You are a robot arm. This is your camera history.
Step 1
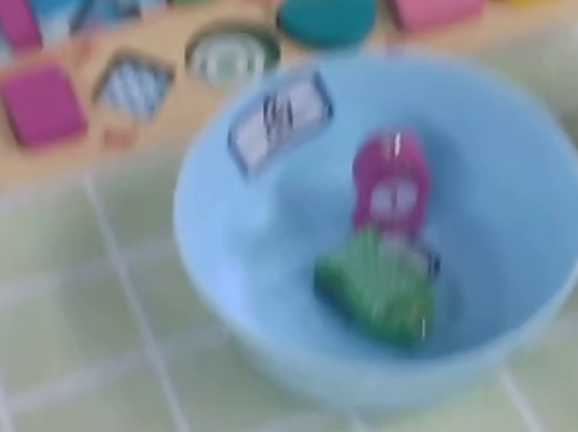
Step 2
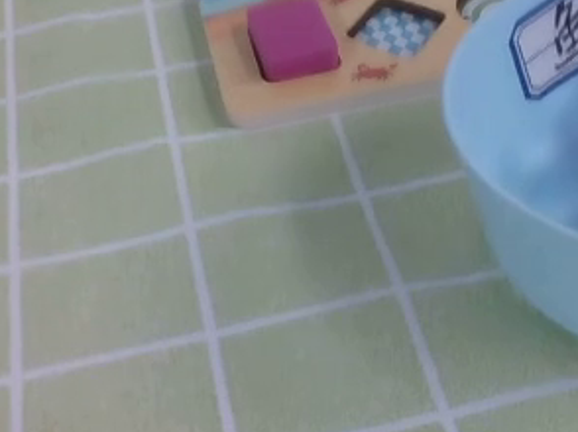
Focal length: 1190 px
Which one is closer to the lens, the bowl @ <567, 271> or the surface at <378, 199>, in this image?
the bowl @ <567, 271>
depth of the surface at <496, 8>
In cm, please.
approx. 29.8 centimetres
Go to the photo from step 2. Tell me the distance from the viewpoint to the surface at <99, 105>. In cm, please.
approx. 36.9 centimetres
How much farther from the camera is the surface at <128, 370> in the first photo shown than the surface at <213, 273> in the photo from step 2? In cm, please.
5.6 centimetres
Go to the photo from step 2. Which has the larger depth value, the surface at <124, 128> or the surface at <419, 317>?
the surface at <124, 128>
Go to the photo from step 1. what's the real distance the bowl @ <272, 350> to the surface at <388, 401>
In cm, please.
approx. 4.1 centimetres
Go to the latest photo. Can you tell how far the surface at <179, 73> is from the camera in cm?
approx. 37.7 centimetres
